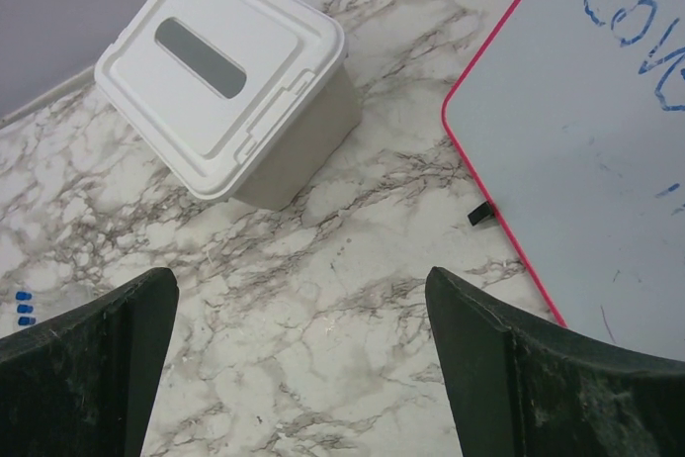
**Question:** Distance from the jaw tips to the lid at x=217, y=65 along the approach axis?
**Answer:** 0.329m.

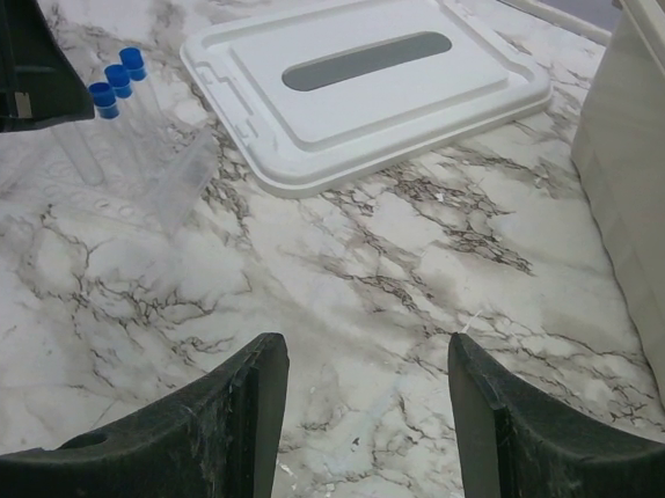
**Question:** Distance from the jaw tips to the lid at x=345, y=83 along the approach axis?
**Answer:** 0.321m.

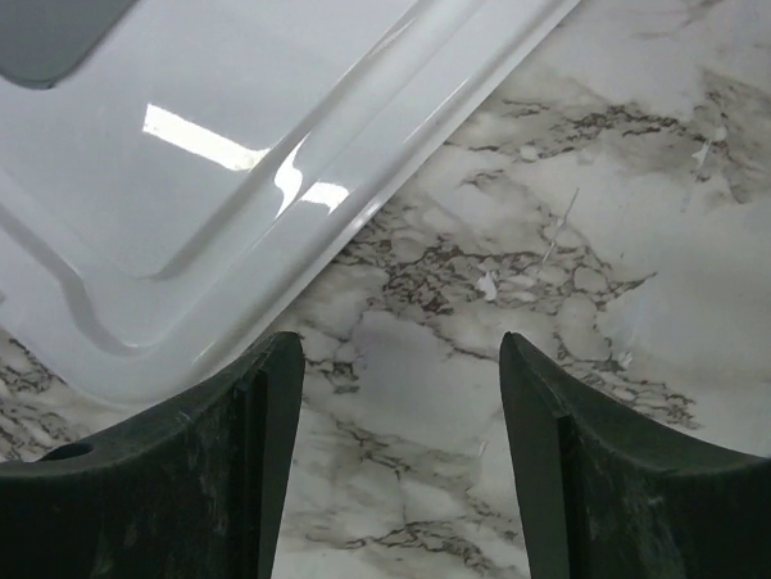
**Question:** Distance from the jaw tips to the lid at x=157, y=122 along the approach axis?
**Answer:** 0.060m.

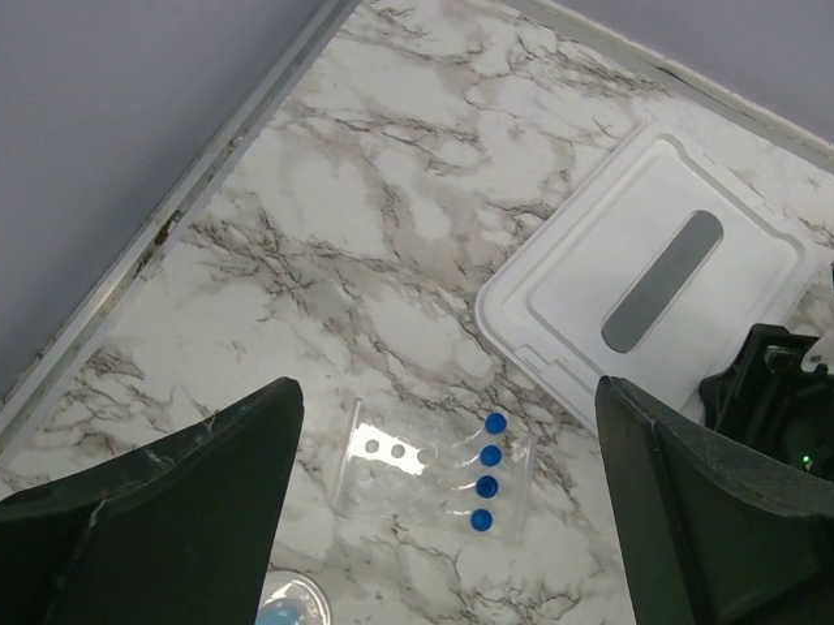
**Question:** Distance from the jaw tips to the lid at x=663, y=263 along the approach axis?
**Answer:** 0.271m.

